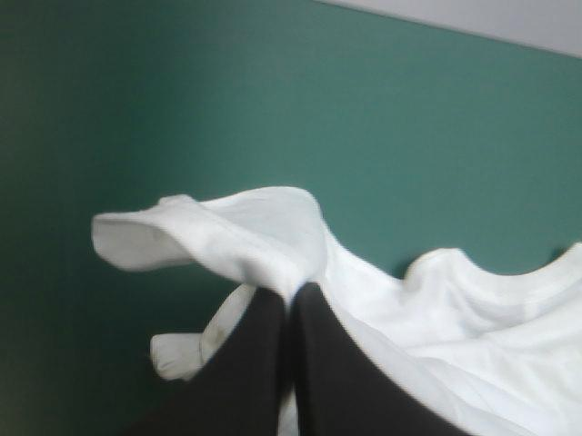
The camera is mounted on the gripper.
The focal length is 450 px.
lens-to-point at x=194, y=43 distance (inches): 15.5
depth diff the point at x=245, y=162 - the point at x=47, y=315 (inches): 2.6
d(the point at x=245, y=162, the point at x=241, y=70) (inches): 3.4
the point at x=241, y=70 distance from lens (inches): 15.6
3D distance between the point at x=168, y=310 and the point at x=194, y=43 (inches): 8.9
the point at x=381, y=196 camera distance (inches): 15.6
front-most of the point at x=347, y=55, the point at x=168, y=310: point at x=168, y=310
